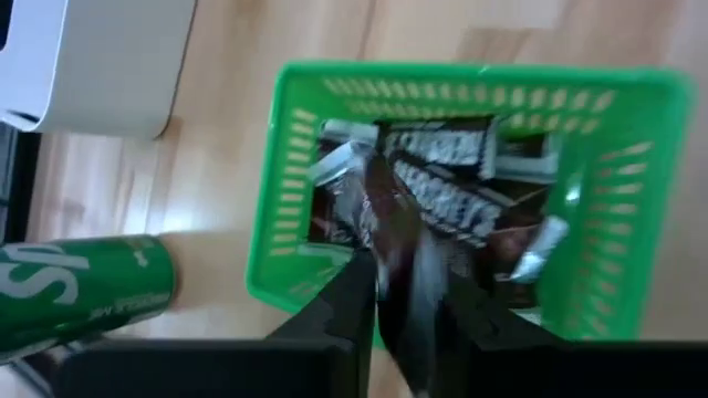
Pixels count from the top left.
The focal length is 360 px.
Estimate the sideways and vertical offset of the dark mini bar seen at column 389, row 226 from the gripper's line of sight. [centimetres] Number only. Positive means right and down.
-0.2, -1.8
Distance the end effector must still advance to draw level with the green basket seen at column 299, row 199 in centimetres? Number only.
8.0
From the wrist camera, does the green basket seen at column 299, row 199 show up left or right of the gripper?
left
